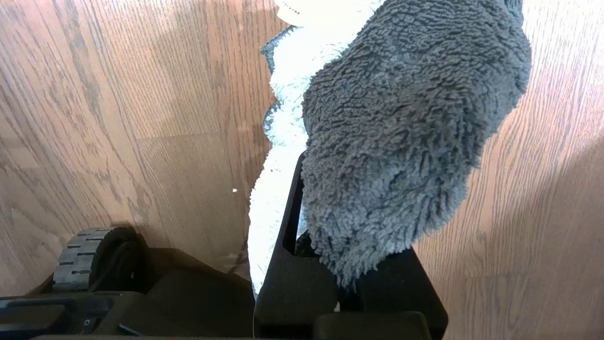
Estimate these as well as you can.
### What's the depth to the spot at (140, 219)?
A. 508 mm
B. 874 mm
A

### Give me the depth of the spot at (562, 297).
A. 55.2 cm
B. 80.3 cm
A

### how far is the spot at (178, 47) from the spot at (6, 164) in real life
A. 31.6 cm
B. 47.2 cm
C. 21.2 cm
A

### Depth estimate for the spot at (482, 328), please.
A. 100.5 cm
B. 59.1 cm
B

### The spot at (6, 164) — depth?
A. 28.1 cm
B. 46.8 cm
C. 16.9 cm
B

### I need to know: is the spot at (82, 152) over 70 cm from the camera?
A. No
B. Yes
A

